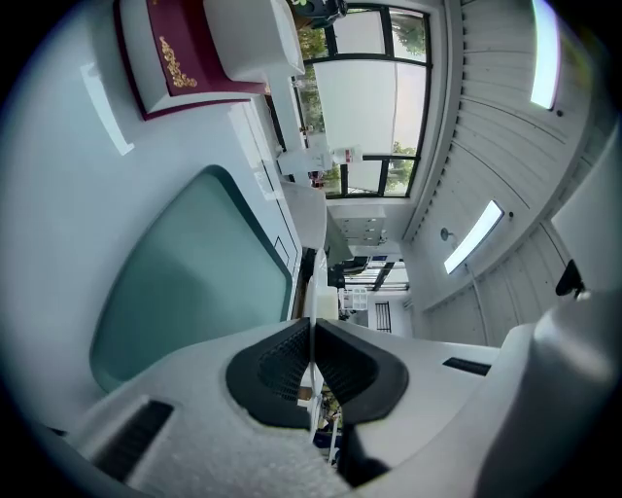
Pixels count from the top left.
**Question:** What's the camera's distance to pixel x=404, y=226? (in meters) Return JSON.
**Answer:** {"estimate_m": 3.374}

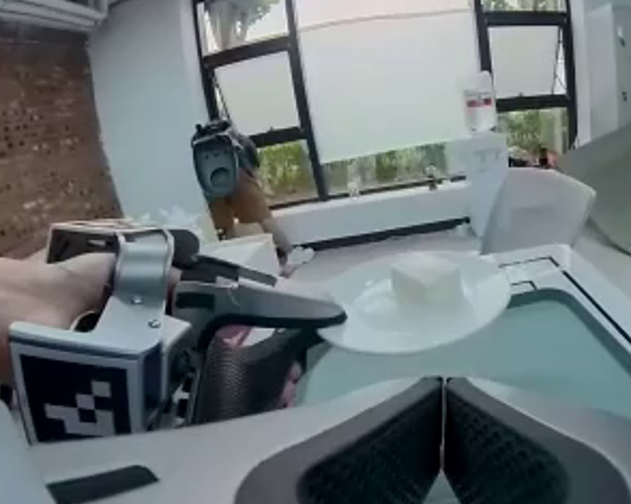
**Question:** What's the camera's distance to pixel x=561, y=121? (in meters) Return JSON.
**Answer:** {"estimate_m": 2.392}

